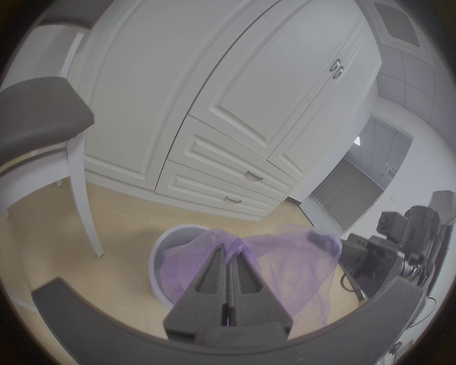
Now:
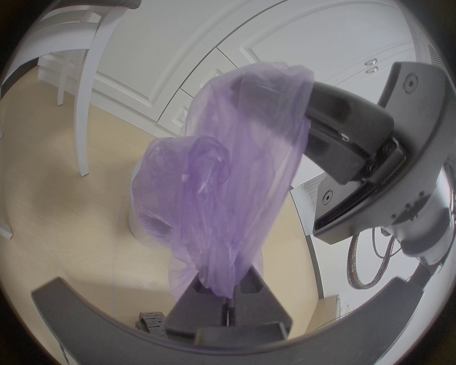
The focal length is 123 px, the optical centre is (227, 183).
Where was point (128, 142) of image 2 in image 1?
[133, 215]
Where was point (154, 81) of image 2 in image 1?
[142, 157]
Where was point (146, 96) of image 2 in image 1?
[139, 171]
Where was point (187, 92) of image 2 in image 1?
[174, 161]
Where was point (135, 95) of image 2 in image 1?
[128, 172]
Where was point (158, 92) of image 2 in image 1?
[148, 166]
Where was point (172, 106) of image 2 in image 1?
[164, 175]
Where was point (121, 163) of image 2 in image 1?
[132, 238]
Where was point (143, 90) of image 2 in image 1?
[134, 166]
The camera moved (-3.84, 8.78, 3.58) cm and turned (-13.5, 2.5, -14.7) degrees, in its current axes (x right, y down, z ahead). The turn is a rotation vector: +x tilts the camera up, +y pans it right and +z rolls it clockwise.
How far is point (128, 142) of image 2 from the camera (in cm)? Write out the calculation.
Same point in image 1: (133, 215)
Lens distortion: too large to triangulate
Estimated depth ≈ 39.5 cm
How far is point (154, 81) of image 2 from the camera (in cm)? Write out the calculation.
Same point in image 1: (142, 157)
Lens distortion: too large to triangulate
Estimated depth ≈ 30.9 cm
